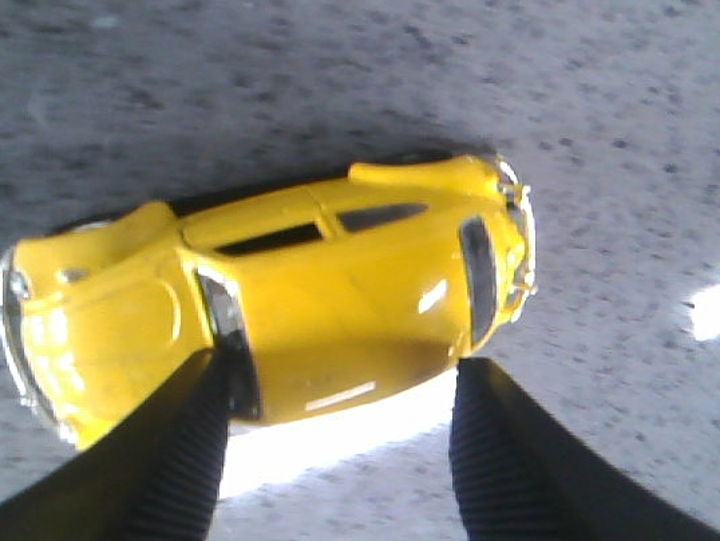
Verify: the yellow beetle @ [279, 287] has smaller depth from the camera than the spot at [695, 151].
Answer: Yes.
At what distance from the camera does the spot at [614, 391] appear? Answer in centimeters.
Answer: About 17.4 centimeters.
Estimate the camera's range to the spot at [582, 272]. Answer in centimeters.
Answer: About 15.8 centimeters.
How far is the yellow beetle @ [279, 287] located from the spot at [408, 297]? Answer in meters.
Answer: About 0.023 meters.
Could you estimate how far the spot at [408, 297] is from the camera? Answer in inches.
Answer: About 4.6 inches.
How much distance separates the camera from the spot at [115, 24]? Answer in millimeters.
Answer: About 115 millimeters.
